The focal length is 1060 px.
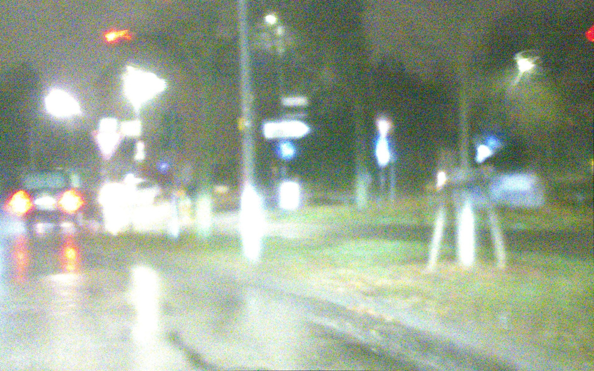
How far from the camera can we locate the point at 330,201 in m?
36.4

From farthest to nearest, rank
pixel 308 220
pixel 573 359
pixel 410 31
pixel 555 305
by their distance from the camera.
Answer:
1. pixel 308 220
2. pixel 410 31
3. pixel 555 305
4. pixel 573 359

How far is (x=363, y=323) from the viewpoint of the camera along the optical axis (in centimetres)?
1103

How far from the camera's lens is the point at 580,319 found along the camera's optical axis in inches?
405

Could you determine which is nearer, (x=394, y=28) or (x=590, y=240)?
(x=394, y=28)

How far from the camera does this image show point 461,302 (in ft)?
38.1

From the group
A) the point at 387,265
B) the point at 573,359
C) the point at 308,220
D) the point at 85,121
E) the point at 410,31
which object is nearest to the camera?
the point at 573,359

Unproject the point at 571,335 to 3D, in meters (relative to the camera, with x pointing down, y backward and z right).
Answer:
(1.33, -9.25, 2.41)

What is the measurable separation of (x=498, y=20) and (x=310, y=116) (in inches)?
890

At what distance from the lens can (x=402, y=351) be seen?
9.14 m

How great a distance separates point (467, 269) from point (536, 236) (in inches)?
298

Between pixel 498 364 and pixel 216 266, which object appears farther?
pixel 216 266

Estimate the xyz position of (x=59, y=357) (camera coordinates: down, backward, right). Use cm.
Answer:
(149, -906, -201)

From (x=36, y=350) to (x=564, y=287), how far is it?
676 centimetres

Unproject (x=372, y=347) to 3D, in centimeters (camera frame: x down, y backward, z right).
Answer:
(147, -946, 69)

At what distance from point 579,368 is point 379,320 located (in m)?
3.41

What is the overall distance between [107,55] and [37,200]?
690cm

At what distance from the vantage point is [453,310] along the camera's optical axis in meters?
11.0

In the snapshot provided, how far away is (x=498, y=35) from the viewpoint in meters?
13.8

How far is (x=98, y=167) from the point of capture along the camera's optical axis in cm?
2747

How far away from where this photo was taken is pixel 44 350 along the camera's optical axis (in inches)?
364

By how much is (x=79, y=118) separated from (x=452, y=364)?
20.3 meters

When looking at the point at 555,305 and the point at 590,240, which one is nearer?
the point at 555,305
